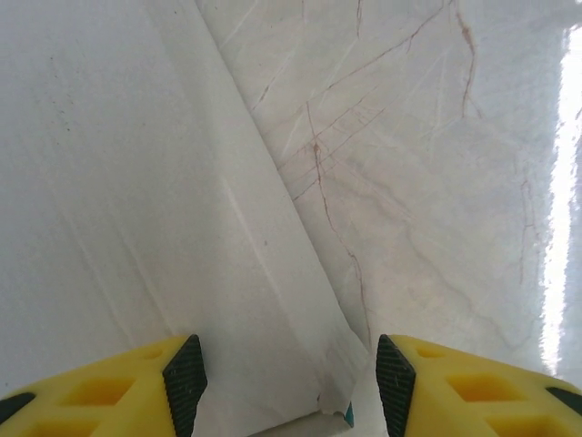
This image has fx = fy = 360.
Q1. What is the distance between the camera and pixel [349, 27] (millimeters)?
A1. 106 mm

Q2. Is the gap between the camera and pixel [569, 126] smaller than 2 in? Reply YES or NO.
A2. NO

